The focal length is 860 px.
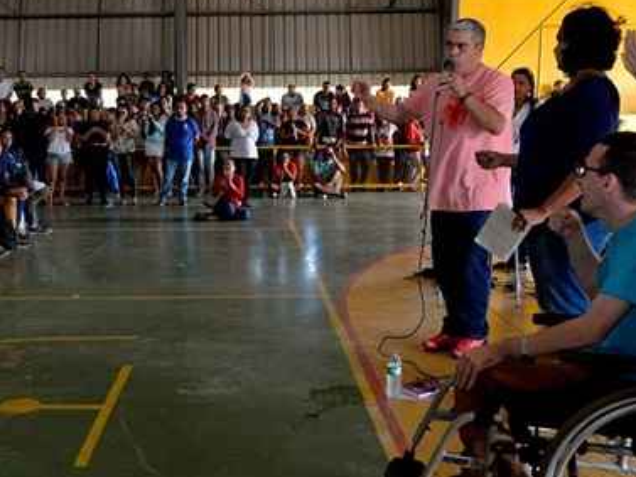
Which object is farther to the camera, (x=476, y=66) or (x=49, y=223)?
(x=49, y=223)

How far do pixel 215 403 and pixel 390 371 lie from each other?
1264 millimetres

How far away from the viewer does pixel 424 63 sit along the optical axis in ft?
65.5

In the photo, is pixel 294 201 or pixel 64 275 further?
pixel 294 201

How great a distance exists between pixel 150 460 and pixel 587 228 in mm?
2064

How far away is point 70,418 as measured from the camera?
12.4 feet

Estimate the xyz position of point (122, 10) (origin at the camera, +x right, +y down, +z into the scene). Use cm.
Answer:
(-449, -521, 1962)

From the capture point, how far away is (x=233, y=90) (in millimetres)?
19817

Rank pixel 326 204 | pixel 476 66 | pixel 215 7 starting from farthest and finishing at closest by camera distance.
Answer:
1. pixel 215 7
2. pixel 326 204
3. pixel 476 66

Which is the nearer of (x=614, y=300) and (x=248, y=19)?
(x=614, y=300)

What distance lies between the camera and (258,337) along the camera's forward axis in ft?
17.2

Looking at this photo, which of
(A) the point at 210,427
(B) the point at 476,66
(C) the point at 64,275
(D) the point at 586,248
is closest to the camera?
(D) the point at 586,248

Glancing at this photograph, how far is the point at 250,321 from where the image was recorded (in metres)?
5.68

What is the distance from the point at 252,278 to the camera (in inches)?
282

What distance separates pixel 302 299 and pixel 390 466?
364 centimetres

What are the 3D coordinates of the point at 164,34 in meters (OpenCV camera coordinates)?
(-3.52, -4.65, 19.63)

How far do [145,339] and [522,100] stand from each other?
3847mm

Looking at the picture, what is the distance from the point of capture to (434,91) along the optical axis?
14.8 feet

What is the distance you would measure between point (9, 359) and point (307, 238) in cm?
538

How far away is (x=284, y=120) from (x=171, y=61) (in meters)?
5.20

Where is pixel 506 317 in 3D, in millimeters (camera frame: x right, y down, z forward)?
(1265, 542, 5941)

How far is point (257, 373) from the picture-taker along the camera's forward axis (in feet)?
14.8

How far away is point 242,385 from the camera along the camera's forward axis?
430 cm
